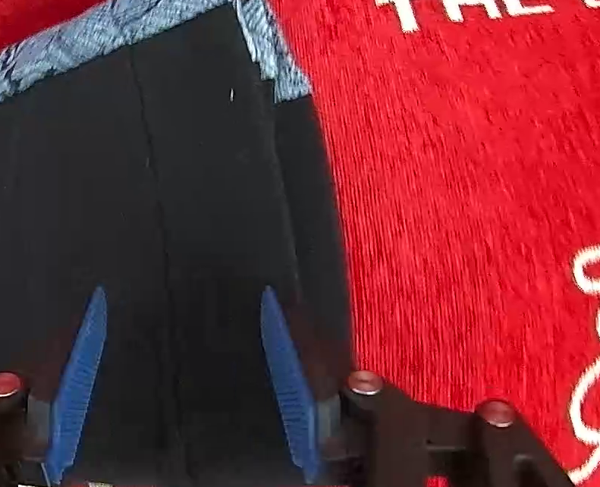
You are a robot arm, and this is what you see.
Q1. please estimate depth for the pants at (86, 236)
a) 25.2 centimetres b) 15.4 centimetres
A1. b

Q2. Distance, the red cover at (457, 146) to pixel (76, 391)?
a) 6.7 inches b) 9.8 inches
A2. a

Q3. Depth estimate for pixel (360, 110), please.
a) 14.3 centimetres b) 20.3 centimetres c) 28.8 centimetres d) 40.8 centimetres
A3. b

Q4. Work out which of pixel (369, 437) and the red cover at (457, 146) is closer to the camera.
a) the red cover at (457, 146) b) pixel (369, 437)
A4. b

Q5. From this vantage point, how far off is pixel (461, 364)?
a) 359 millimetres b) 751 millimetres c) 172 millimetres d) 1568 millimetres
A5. c

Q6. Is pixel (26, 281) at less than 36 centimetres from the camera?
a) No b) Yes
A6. b

